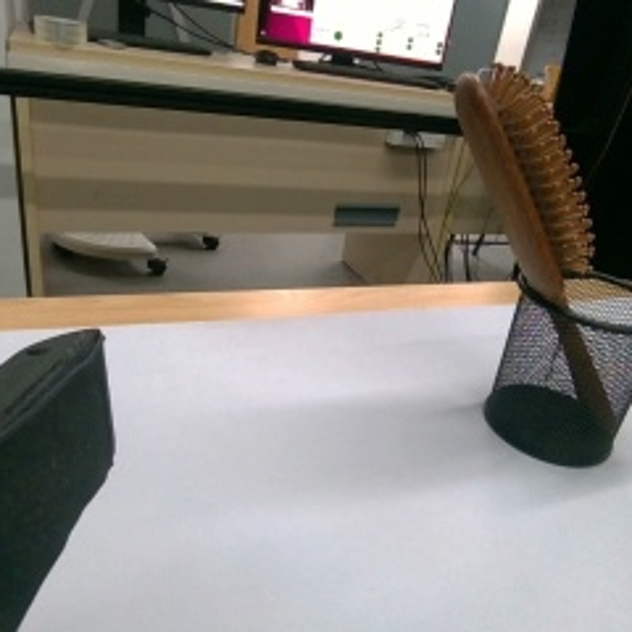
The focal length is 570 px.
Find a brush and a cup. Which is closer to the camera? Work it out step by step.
Brush: pixel (504, 111), depth ≈ 27.5 cm
Cup: pixel (583, 343), depth ≈ 31.1 cm
Depths: 27.5 < 31.1
Closer: brush
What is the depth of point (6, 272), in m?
1.339
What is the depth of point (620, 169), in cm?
145.1
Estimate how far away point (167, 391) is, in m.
0.357
